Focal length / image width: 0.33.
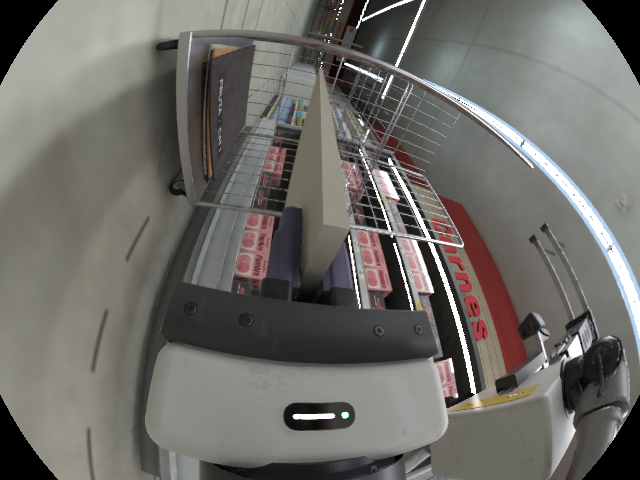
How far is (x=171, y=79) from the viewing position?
20.25 inches

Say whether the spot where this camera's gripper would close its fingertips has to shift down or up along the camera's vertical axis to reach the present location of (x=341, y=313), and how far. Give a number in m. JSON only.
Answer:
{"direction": "down", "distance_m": 0.028}

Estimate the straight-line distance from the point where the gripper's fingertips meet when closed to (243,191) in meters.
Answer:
1.223

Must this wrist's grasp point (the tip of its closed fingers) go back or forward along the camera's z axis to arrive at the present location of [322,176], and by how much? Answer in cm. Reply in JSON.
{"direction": "back", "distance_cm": 5.5}

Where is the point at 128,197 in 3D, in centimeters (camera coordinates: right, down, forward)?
(-63.5, -14.1, 49.9)

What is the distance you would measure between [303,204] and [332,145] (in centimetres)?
4.0

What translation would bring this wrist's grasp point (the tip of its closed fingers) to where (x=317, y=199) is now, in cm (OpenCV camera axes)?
(0.9, -1.1, -5.4)

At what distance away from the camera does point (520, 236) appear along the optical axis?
197.6 cm

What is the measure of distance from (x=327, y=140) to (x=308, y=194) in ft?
0.096

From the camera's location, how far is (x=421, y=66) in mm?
4160

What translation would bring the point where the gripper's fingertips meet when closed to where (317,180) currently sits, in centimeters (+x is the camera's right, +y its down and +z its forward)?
(0.9, -2.1, -4.6)

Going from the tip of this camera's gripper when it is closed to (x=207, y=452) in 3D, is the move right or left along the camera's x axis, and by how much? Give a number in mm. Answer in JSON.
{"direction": "left", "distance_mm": 17}

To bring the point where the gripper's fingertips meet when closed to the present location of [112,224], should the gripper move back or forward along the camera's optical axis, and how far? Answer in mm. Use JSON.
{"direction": "forward", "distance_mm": 302}

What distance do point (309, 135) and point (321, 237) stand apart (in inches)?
6.50

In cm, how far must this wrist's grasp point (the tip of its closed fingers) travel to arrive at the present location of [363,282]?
104.4

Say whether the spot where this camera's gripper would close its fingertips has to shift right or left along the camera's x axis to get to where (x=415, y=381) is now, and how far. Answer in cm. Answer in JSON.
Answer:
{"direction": "right", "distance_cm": 4.1}

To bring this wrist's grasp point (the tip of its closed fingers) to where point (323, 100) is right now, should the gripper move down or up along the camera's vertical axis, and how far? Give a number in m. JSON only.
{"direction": "up", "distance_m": 0.117}

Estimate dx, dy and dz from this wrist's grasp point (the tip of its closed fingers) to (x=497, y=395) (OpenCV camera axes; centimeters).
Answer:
(40.3, 34.8, 13.3)

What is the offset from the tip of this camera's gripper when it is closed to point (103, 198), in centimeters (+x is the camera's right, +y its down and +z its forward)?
(-59.9, -11.3, 24.2)

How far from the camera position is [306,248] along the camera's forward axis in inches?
3.26
